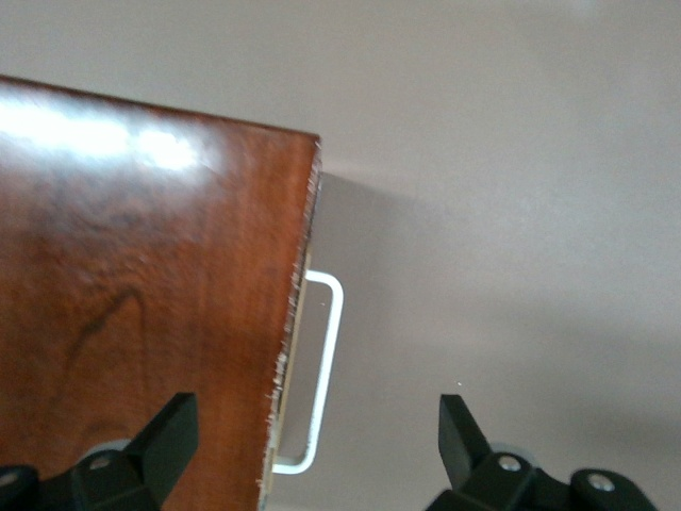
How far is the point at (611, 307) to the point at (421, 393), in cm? About 25.0 cm
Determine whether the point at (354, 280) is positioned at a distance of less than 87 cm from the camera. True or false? True
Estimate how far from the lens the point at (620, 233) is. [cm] About 48.4 cm
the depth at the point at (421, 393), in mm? About 494 mm
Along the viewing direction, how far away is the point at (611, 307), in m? About 0.492 m
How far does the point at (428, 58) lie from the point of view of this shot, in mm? About 455 mm
